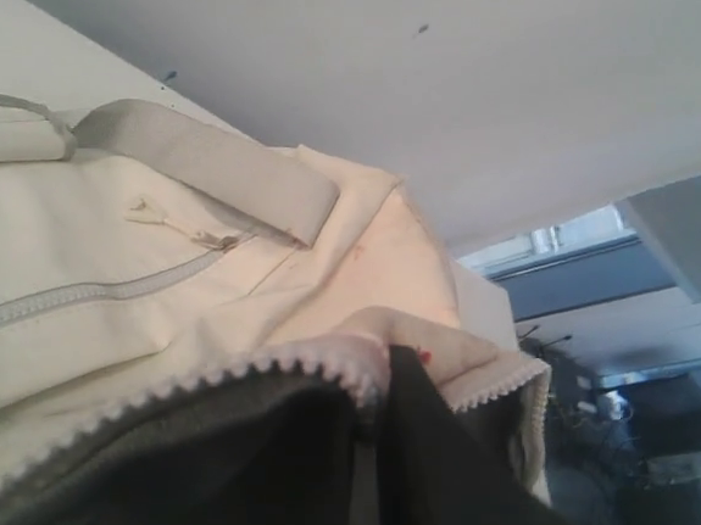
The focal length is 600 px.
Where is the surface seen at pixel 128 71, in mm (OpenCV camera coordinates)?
(-143, -124, 385)

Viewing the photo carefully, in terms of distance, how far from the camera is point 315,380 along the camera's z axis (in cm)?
10.0

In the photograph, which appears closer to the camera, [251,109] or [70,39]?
[70,39]

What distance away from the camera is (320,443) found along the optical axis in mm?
81

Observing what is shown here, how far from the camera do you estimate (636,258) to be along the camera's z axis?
1896 mm

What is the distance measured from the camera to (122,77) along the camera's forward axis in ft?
1.245

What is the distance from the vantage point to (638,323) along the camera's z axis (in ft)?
6.875

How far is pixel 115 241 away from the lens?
0.284m

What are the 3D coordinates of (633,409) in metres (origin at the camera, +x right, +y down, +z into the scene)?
(1.337, 0.694, 2.889)

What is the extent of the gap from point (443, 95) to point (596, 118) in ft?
0.517

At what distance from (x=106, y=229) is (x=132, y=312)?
47 mm

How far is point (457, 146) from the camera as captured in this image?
0.587m

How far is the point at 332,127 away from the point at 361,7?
0.460ft

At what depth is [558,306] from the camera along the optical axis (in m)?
2.042

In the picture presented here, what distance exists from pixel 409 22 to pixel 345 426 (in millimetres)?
403

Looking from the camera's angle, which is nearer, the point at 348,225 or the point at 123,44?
the point at 348,225
